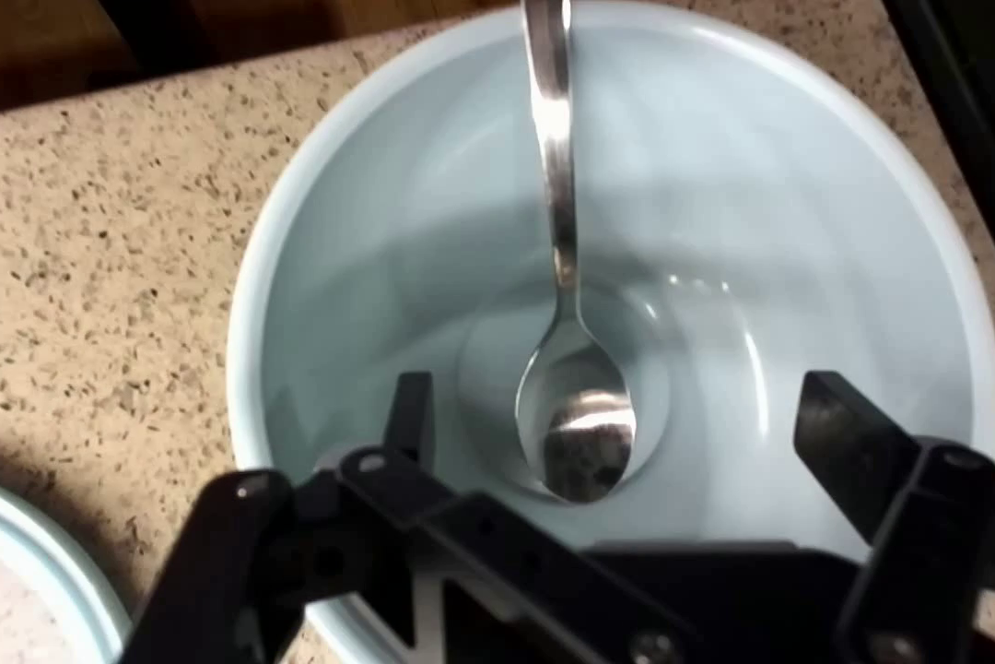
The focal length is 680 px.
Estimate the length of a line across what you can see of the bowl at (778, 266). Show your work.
Actual size ~ 18.1 cm
Edges: (243, 260), (982, 289)
Size in pixels = sqrt((982 - 243)**2 + (289 - 260)**2) = 740 px
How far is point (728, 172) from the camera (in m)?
0.20
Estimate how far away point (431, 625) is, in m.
0.10
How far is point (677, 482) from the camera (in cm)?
22.4
